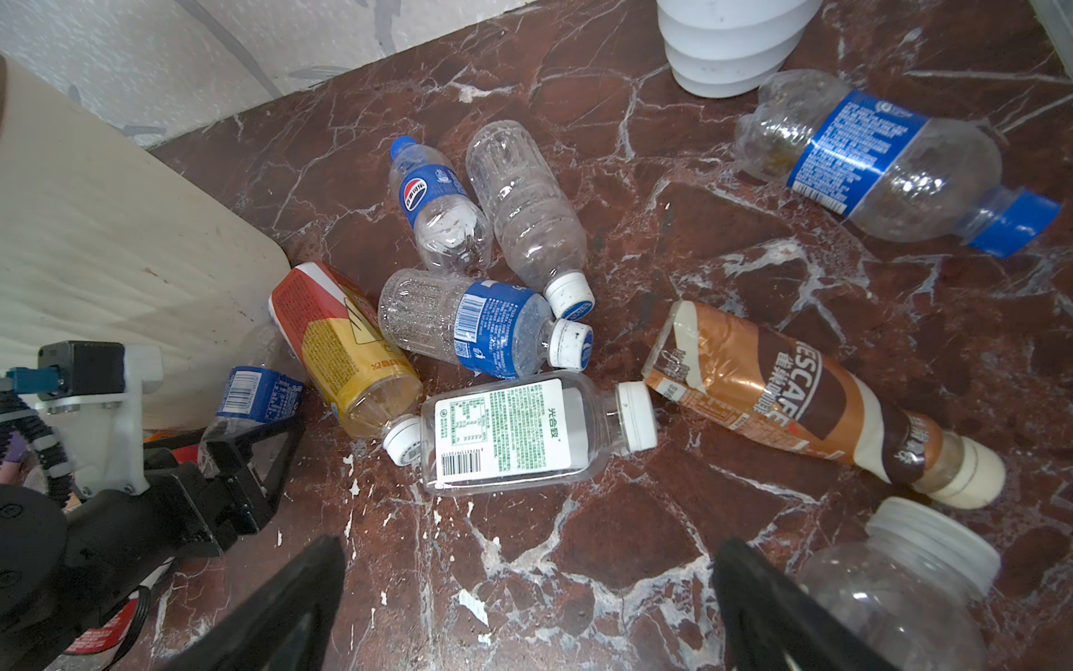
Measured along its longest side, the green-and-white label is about 91 millimeters.
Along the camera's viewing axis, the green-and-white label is 251 millimeters out.
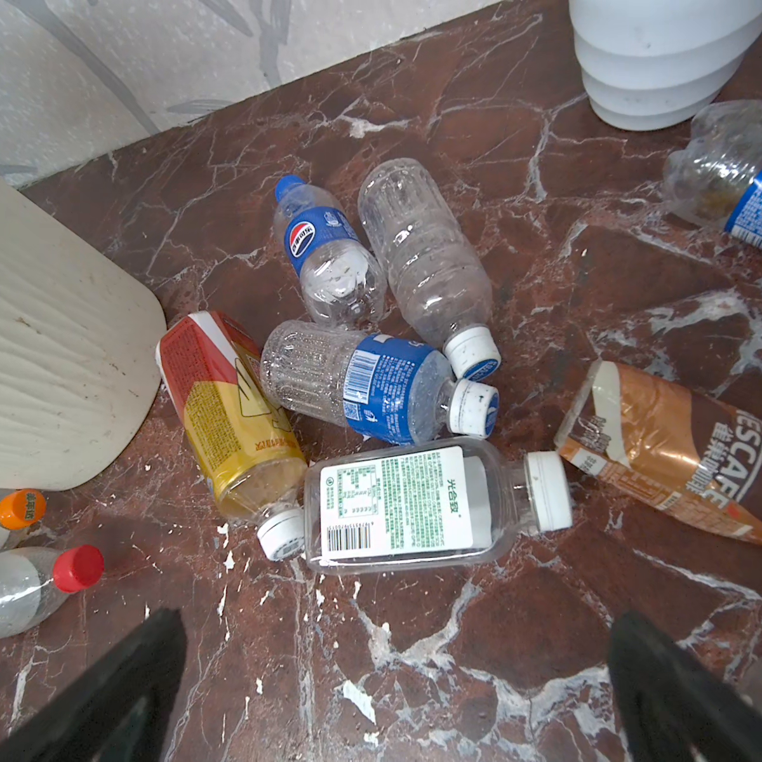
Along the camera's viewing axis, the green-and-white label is 255 millimeters out.
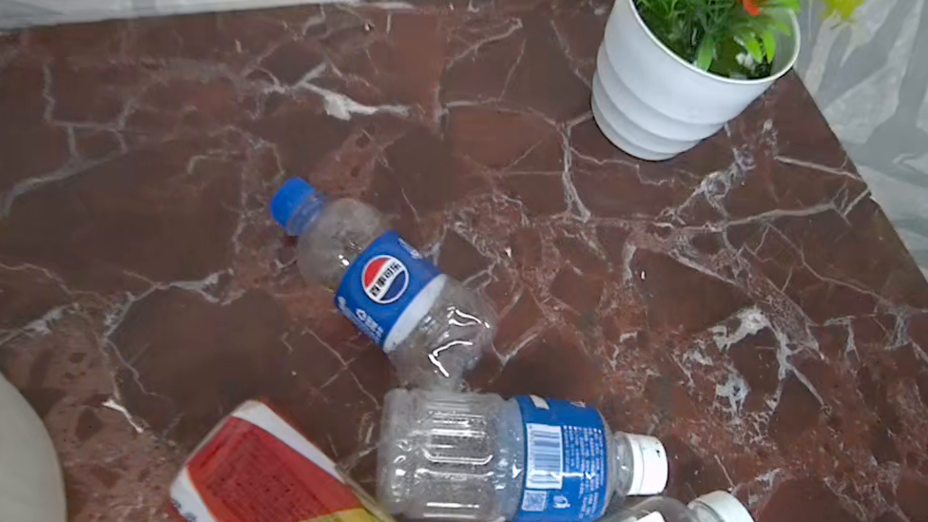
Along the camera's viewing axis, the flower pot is 449 millimeters out.
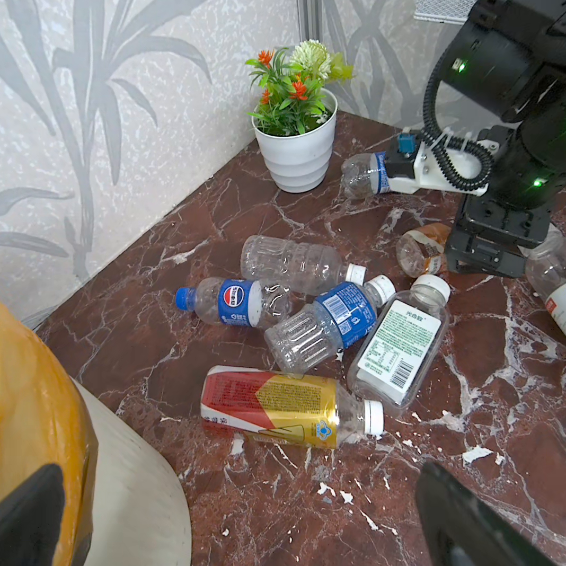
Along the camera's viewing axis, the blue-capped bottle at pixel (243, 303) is 447 millimeters out.
